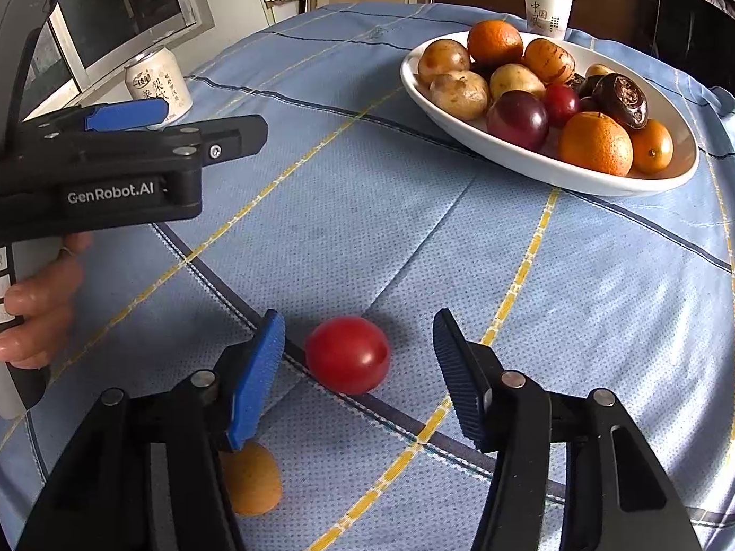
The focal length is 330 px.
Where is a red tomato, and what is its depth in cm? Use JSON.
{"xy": [347, 351], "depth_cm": 10.6}
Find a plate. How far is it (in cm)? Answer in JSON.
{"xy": [542, 167], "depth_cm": 14.4}
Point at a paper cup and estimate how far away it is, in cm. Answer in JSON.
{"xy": [548, 7], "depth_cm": 29.3}
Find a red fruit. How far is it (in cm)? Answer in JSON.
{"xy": [518, 121], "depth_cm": 16.1}
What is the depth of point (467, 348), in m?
0.095
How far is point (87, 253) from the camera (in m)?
0.200
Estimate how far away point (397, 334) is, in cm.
13.6
